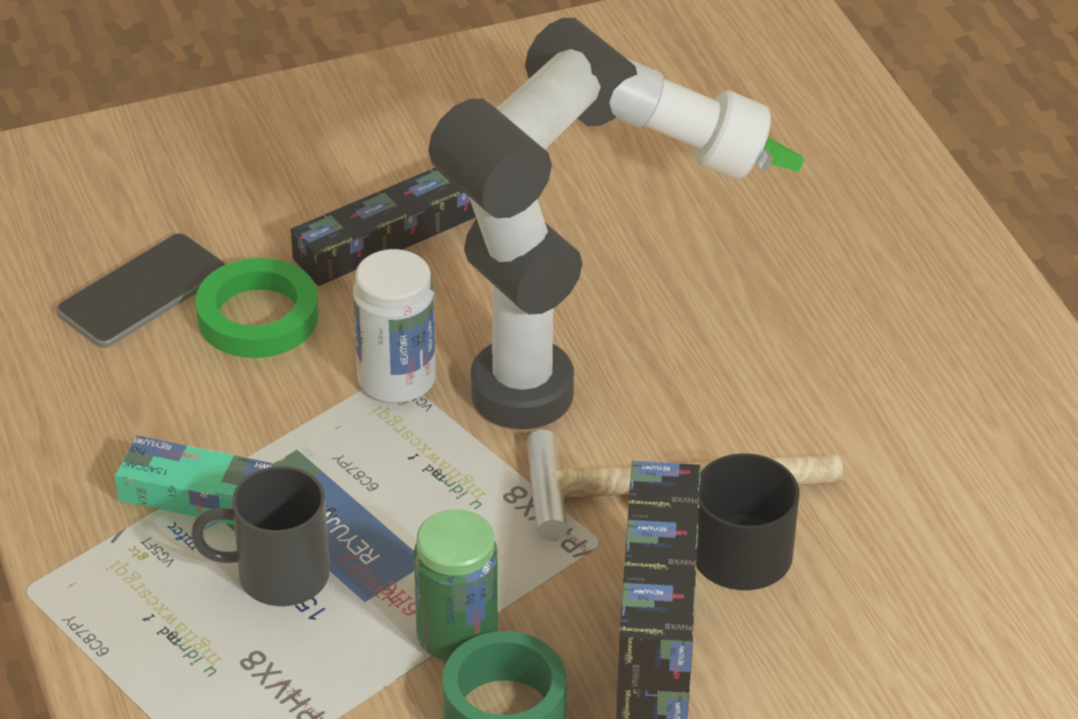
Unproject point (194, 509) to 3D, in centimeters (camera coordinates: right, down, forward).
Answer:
(-30.0, 13.1, 243.0)

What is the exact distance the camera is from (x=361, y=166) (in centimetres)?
278.9

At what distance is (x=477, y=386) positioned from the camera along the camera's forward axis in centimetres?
251.4

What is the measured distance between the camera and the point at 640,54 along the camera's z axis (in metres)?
2.93

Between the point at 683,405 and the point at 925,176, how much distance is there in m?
0.41

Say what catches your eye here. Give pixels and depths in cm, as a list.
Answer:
- jar [455,581]: 224.6 cm

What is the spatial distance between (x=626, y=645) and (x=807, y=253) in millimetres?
674

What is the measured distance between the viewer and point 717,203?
9.030ft

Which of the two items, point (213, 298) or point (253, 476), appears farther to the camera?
point (213, 298)

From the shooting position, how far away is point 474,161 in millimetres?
2296

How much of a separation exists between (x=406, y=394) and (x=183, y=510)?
23.5 cm

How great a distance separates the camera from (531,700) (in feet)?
7.52

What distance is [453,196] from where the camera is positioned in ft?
8.84

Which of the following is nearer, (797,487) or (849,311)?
(797,487)

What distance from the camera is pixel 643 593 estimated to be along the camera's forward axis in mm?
2163

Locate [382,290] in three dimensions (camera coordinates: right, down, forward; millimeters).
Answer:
(-137, -61, 2458)

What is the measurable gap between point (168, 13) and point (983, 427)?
7.133 ft

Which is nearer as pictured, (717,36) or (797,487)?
(797,487)
